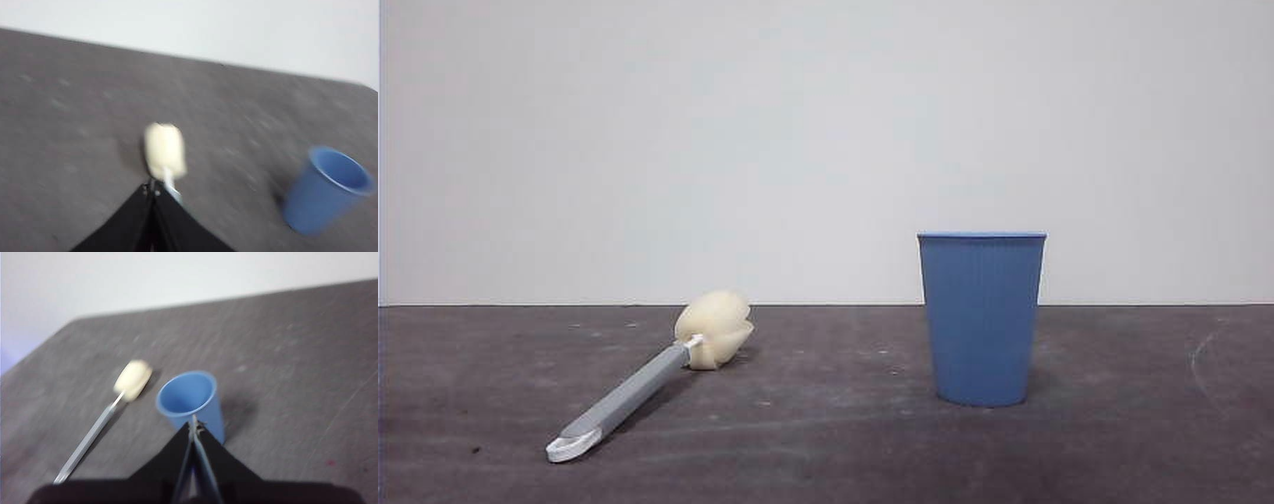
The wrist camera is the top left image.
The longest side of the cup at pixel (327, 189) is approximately 0.122 m.
